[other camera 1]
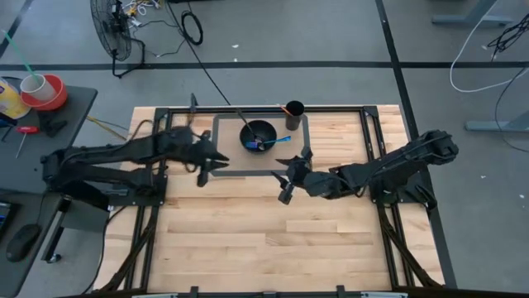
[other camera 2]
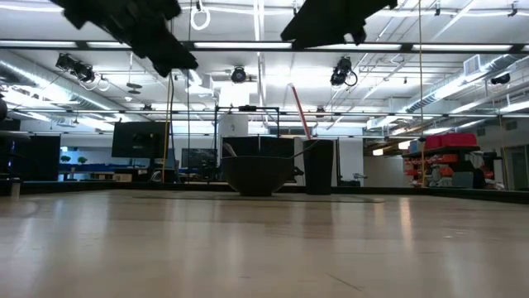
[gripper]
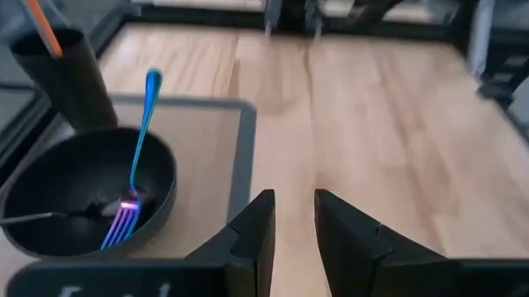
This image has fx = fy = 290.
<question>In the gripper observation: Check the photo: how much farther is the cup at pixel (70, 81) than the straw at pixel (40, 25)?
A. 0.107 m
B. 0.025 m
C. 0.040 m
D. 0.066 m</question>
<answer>D. 0.066 m</answer>
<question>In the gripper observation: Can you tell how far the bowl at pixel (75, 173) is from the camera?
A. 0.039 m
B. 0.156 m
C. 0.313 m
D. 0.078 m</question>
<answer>C. 0.313 m</answer>
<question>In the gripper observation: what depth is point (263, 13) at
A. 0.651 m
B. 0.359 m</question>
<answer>A. 0.651 m</answer>
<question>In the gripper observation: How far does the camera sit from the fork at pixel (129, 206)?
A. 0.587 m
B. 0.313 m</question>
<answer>B. 0.313 m</answer>
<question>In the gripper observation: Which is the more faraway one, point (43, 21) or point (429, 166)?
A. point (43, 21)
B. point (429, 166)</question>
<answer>B. point (429, 166)</answer>
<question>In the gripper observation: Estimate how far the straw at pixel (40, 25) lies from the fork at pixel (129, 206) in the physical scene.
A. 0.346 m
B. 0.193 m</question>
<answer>B. 0.193 m</answer>
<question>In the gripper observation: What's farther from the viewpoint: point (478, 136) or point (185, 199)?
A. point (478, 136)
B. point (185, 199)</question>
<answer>A. point (478, 136)</answer>
